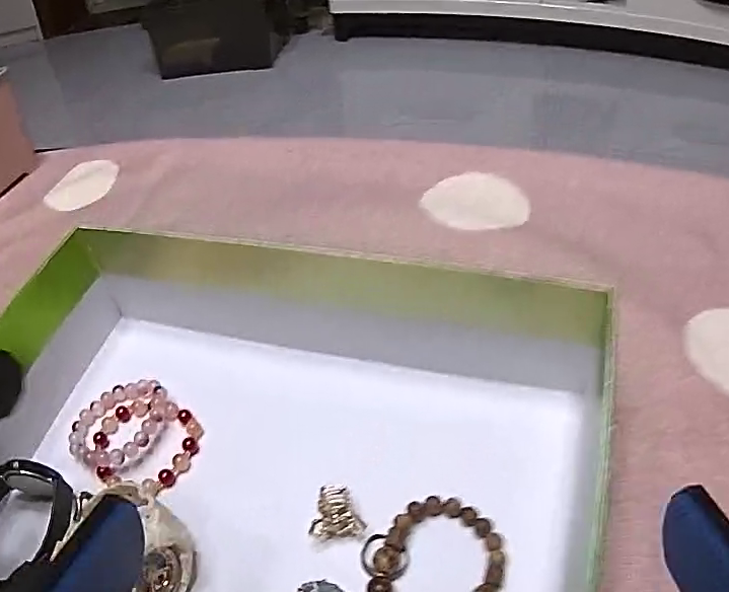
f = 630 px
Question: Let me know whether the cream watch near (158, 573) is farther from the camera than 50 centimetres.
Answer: No

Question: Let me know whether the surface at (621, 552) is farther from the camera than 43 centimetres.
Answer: No

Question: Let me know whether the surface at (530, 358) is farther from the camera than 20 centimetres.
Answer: Yes

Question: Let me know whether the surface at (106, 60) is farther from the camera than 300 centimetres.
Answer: No

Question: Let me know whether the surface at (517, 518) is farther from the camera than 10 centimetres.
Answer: Yes

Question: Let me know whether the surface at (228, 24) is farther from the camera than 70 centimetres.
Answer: Yes

